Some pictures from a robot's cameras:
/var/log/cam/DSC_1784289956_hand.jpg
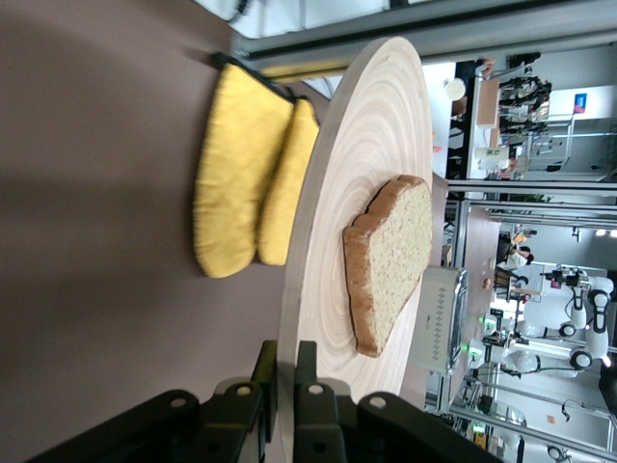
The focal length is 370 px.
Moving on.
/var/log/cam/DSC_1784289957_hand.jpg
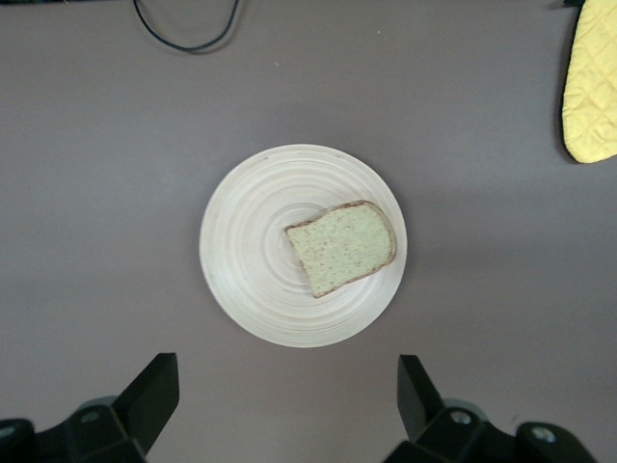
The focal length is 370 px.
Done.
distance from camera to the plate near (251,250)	570 mm
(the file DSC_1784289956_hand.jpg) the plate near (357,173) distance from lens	203 mm
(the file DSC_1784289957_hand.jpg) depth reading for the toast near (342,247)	546 mm
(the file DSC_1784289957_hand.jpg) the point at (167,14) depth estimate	544 mm
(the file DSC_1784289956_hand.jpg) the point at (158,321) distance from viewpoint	364 mm
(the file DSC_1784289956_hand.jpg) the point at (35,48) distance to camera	256 mm
